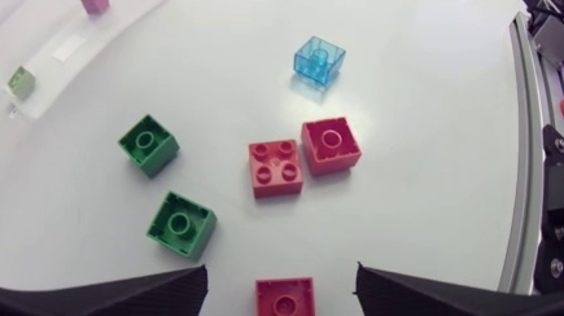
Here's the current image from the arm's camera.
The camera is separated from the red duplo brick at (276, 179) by 18.2 cm.
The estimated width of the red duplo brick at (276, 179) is 3.2 cm.
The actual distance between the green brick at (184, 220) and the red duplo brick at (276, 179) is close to 6.3 cm.
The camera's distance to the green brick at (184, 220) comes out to 17.3 cm.
